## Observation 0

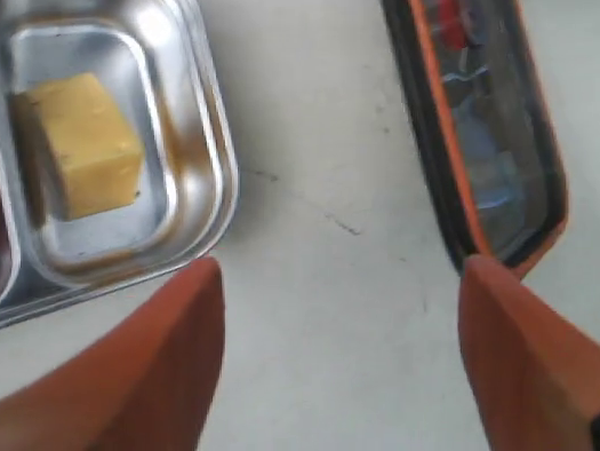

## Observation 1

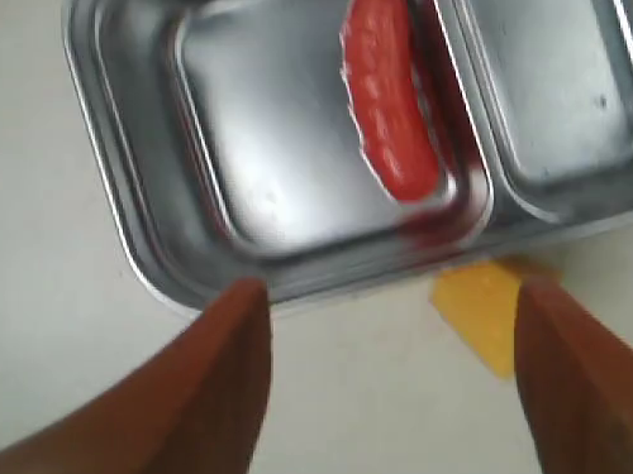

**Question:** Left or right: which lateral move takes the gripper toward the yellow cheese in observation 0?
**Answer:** left

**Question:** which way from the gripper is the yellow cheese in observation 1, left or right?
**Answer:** right

